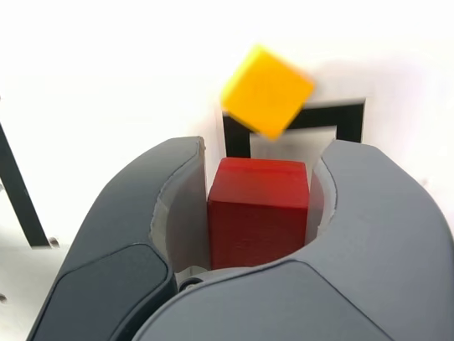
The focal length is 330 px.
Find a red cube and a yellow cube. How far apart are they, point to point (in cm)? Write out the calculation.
Red cube: at (257, 234), depth: about 12.9 cm
Yellow cube: at (266, 93), depth: about 18.6 cm
Difference across the image: about 7.0 cm
Depth difference = 18.6 - 12.9 = 5.7 cm
Straight-line distance = sqrt(difference across the image^2 + depth difference^2) = sqrt(7.0^2 + 5.7^2) = 9.0 cm
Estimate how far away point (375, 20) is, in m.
0.200
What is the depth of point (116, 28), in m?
0.215
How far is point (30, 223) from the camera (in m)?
0.289
